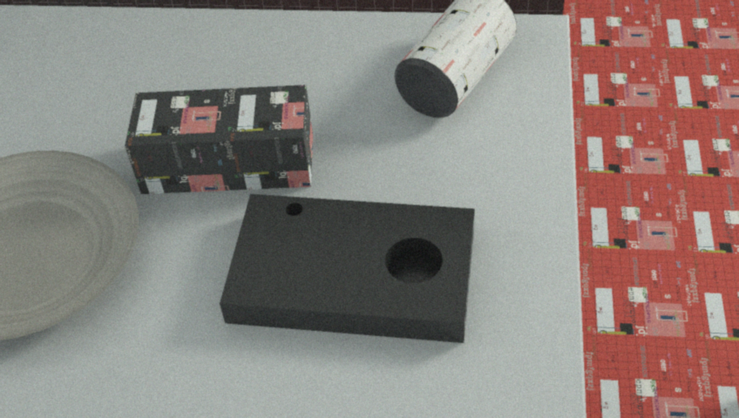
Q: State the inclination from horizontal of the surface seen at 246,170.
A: 90°
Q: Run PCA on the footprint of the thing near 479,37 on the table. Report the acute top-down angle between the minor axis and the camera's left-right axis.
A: 36°
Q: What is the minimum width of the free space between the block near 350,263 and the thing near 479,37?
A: 5 in
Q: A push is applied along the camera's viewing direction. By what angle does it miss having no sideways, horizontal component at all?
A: 41°
